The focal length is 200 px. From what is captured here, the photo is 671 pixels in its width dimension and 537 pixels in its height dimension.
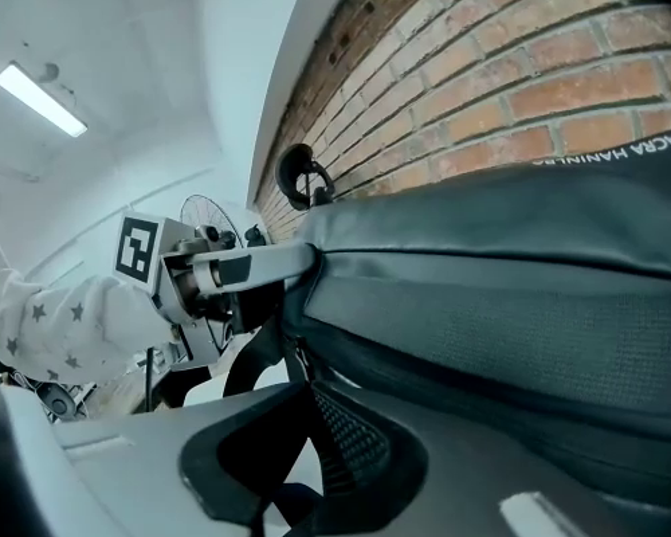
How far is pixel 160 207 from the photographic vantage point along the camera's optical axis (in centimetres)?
194.5

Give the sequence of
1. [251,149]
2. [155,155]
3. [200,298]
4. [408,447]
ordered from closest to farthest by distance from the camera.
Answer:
[408,447], [200,298], [251,149], [155,155]

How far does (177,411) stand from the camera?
55 millimetres

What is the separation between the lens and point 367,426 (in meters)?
0.07

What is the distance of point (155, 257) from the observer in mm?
125

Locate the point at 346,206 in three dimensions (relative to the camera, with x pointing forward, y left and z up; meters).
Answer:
(0.163, -0.010, 0.051)

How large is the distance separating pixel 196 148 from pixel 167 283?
309.7 centimetres

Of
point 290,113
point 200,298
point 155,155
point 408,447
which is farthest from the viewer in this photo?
point 155,155

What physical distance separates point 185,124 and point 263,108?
2.63 meters

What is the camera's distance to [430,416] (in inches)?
2.54

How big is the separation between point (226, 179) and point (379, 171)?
8.389 feet

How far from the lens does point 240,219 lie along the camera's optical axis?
94.50 inches

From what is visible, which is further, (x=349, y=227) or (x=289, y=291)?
(x=289, y=291)

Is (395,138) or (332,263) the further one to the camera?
(395,138)

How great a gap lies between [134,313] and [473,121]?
534mm

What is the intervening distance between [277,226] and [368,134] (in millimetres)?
1497

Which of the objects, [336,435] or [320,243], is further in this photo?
[320,243]

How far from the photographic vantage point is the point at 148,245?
0.12 meters

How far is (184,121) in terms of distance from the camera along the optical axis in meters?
2.01

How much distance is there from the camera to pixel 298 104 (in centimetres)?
68.3

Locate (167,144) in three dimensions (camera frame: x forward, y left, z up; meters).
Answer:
(1.940, 2.179, 1.718)

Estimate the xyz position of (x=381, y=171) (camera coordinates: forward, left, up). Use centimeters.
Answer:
(51.6, -12.6, 26.1)

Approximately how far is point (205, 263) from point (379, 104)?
0.52m
